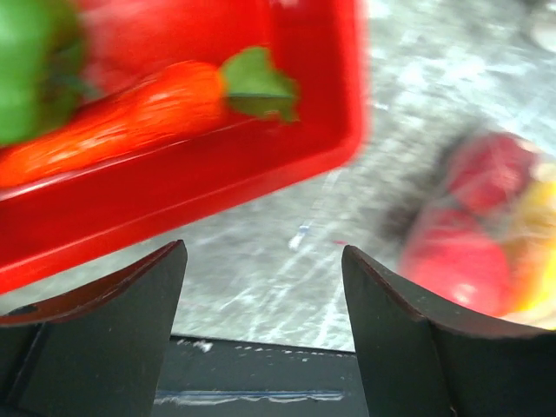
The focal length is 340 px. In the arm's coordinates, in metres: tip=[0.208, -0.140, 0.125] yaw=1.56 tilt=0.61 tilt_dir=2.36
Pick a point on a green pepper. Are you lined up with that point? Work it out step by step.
Green pepper: at (41, 30)
Spot straight below the gripper: (199, 171)
Gap right in the image ≈ -0.067 m
Gap up in the image ≈ 0.086 m
Image right, in the arm's axes = (cos(yaw), sin(yaw)) = (cos(1.56), sin(1.56)) = (0.011, 1.000)
Image up, in the arm's axes = (-sin(yaw), cos(yaw)) = (-1.000, 0.011)
Move = gap right · image right + gap up · image up = -0.067 · (0.011, 1.000) + 0.086 · (-1.000, 0.011) = (-0.087, -0.066) m
Goal = tip + move = (0.208, -0.140) + (-0.087, -0.066) = (0.121, -0.206) m
Length of the move = √((-0.087)² + (-0.066)²) = 0.109 m
Lined up (within 0.02 m)? 0.109 ≥ 0.02, so no
